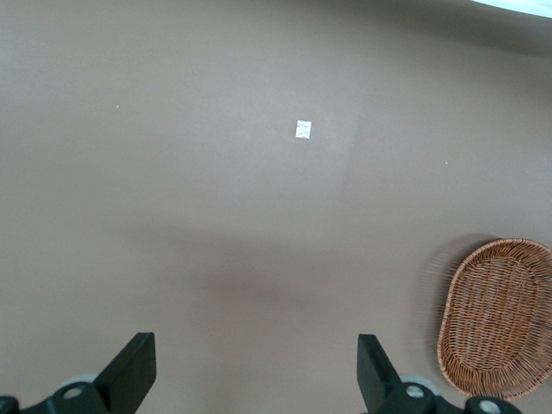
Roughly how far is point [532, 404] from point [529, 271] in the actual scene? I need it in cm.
26.8 cm.
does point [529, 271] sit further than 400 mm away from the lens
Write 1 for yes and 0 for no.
1
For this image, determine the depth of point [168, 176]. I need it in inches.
23.2 in.
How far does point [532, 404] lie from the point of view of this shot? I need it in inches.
25.5 in.
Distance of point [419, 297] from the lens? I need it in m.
0.624 m.
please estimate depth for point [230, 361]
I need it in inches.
24.8 in.
